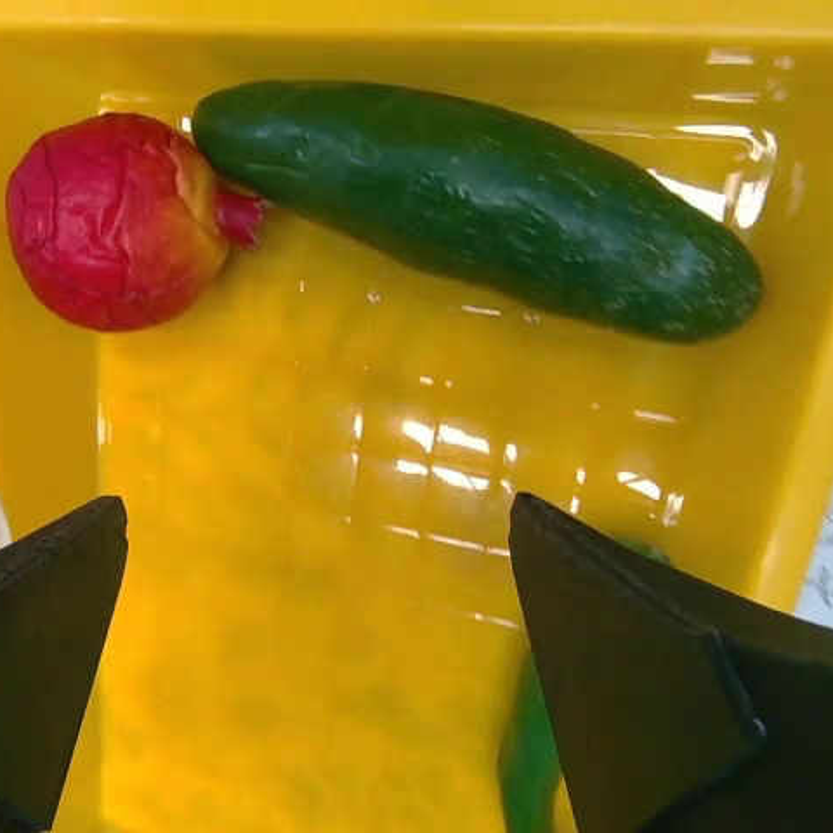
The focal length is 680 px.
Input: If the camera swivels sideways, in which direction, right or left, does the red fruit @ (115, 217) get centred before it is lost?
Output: left
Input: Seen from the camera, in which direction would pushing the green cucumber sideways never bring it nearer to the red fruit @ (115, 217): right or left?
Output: right
